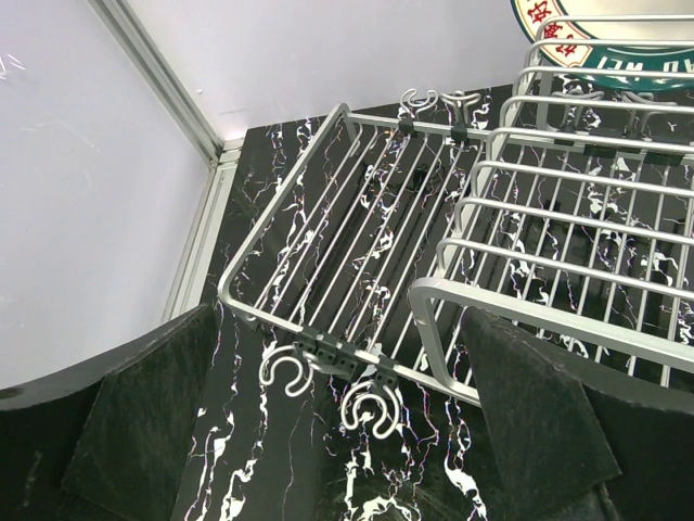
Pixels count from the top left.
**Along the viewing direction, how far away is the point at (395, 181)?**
572 millimeters.

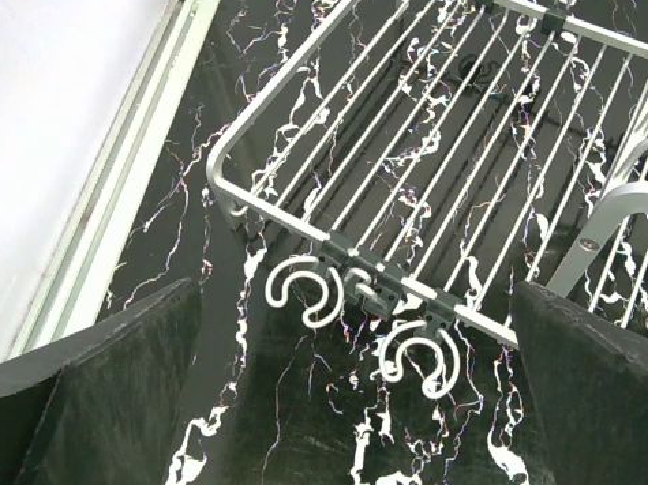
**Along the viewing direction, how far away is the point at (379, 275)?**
351 millimeters.

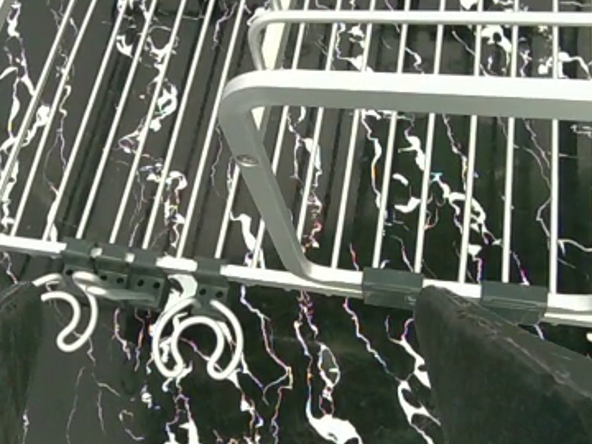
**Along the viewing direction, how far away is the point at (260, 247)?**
432 millimeters.

